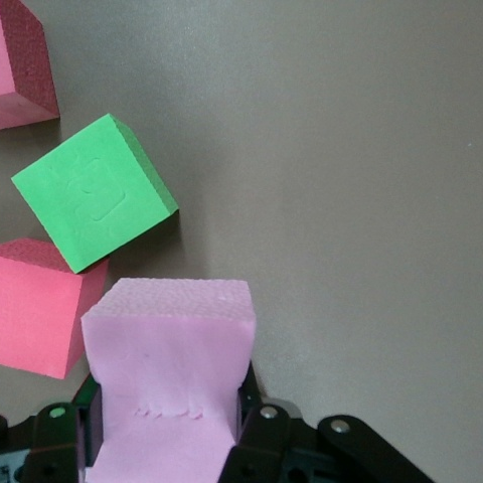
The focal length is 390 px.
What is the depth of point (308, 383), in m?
0.28
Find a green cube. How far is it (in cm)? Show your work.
Location: (97, 193)
Opposite edges: (63, 143), (128, 240)
Apparent size = √((128 - 63)² + (240 - 143)²) = 117 px
Real size ≈ 5.9 cm
Depth = focal length × real size / apparent size = 390 × 5.9 / 117 = 19.7 cm
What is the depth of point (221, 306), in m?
0.14
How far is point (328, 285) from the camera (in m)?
0.27
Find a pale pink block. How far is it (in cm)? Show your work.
Location: (168, 342)
Opposite edges: (98, 380), (242, 380)
Apparent size = 242 - 98 = 144 px
Real size ≈ 5.0 cm
Depth = focal length × real size / apparent size = 390 × 5.0 / 144 = 13.5 cm
